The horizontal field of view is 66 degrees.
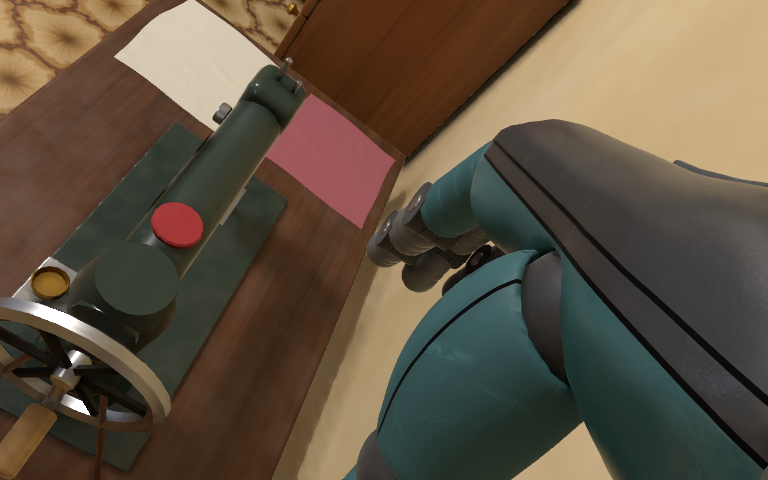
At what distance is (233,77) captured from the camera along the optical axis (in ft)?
2.902

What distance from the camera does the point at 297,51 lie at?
42.44 inches

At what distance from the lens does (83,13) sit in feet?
5.742

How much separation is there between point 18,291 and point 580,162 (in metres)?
0.514

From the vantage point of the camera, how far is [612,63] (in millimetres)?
647

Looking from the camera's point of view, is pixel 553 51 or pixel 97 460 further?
pixel 553 51

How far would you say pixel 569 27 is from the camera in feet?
2.770

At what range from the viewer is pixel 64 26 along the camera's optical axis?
66.58 inches

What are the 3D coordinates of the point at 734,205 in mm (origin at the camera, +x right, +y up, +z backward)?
(41, 4, -69)

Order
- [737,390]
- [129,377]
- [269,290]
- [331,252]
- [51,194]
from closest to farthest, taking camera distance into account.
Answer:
1. [737,390]
2. [129,377]
3. [51,194]
4. [269,290]
5. [331,252]

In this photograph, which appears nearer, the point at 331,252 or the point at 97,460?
the point at 97,460

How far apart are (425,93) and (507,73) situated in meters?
0.159

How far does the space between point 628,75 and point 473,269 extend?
474mm

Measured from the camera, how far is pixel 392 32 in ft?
3.283

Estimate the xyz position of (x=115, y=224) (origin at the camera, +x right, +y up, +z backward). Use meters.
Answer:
(-0.302, 0.017, -0.666)

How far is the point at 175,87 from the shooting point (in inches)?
32.04

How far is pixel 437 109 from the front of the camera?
108.2cm

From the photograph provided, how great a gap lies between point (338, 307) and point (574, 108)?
1.265 ft

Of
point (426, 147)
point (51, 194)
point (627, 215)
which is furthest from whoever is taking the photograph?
point (426, 147)

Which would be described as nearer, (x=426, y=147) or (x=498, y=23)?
(x=498, y=23)

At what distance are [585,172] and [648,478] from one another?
4.8cm

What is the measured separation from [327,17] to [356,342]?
564 mm

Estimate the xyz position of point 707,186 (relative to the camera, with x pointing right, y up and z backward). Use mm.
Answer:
(42, 7, -77)
